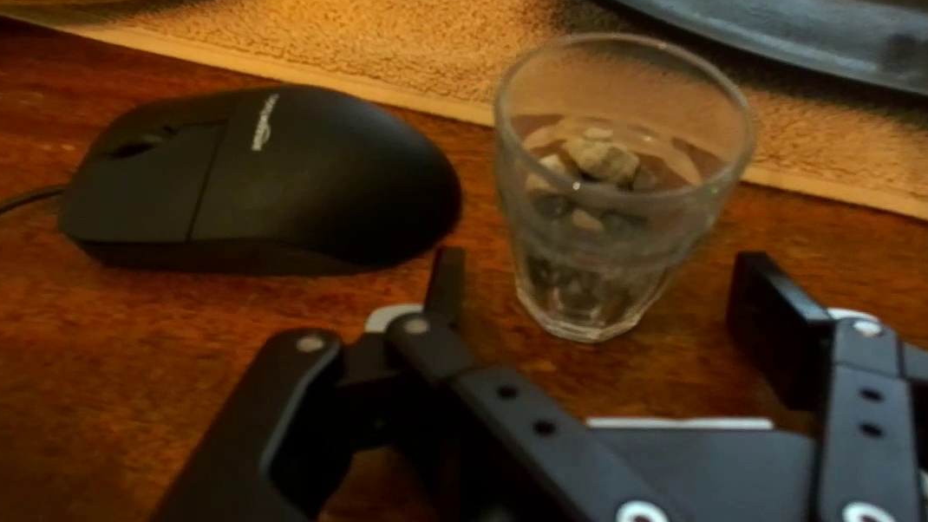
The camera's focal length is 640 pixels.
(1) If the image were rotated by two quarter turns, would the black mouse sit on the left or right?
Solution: right
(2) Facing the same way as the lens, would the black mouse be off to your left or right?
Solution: left
